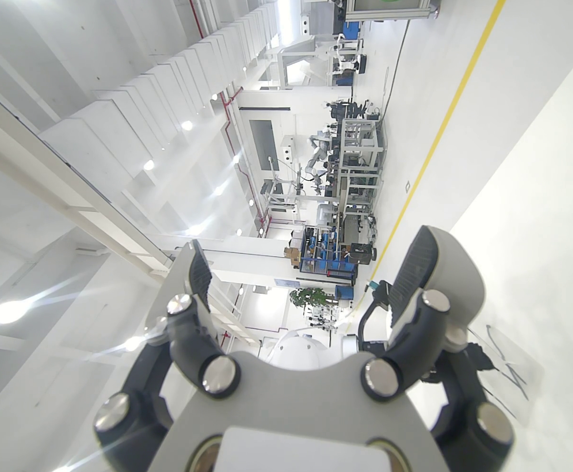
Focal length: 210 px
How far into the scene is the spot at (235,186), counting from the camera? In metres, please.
7.78 m
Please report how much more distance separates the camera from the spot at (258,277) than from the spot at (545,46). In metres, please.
5.30 m
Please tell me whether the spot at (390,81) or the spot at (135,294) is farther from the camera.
the spot at (135,294)
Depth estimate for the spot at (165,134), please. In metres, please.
4.87 m
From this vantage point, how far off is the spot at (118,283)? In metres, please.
5.54 m
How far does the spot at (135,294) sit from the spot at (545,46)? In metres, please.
7.53 m
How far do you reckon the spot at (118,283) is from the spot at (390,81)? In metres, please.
7.46 m
